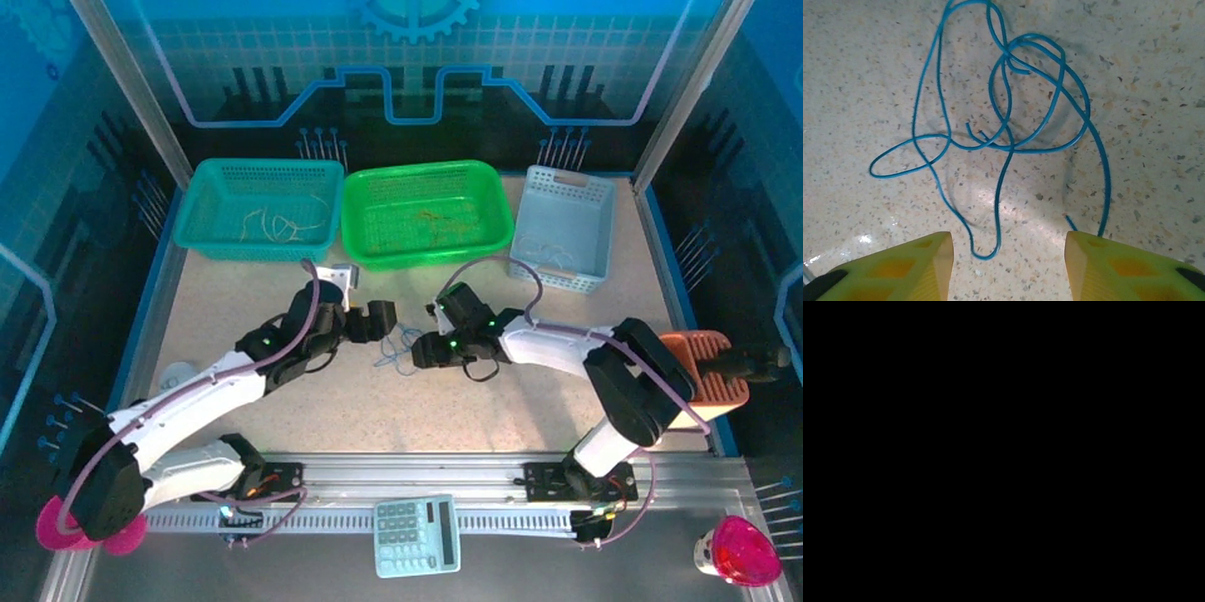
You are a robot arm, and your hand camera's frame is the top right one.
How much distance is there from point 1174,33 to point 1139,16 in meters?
0.014

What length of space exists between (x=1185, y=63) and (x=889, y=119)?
0.535 ft

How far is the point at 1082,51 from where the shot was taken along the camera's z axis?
10.3 cm

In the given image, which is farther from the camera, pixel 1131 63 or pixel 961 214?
pixel 961 214

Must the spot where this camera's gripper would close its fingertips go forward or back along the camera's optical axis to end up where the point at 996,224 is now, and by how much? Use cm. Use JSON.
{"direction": "forward", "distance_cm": 3.8}

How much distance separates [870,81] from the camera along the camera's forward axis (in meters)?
0.172

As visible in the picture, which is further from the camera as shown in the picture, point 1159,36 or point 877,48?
point 877,48

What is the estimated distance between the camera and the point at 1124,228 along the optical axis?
4.00 inches

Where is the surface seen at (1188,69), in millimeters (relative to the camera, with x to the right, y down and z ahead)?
(65, -30, 86)

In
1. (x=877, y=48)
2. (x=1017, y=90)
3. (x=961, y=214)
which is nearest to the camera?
(x=1017, y=90)

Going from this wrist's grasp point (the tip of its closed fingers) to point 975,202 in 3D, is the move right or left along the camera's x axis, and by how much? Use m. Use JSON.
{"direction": "left", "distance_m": 0.018}

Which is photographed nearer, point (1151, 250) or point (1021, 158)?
point (1151, 250)

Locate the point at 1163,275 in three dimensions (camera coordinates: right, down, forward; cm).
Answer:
(3.9, 3.0, 6.0)

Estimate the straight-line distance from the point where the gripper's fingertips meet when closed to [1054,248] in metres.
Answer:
0.035

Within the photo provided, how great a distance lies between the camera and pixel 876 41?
164mm

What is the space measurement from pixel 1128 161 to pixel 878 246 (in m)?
0.182

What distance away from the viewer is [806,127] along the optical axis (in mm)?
221

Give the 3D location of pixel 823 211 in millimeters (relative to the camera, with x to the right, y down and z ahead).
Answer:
(-165, 53, 221)

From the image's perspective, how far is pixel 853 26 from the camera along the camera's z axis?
175 millimetres

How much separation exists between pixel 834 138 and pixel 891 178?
75 millimetres

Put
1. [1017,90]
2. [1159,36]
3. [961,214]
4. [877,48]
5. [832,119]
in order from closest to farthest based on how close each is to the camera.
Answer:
[1159,36], [1017,90], [961,214], [877,48], [832,119]

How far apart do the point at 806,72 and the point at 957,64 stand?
0.169 metres

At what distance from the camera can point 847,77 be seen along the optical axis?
0.184m

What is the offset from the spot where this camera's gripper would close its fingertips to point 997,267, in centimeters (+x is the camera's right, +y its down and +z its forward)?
(-0.6, 2.9, 4.1)

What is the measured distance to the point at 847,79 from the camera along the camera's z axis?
0.184 metres

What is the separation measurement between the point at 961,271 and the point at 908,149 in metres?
0.083

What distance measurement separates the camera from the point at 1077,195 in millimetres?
110
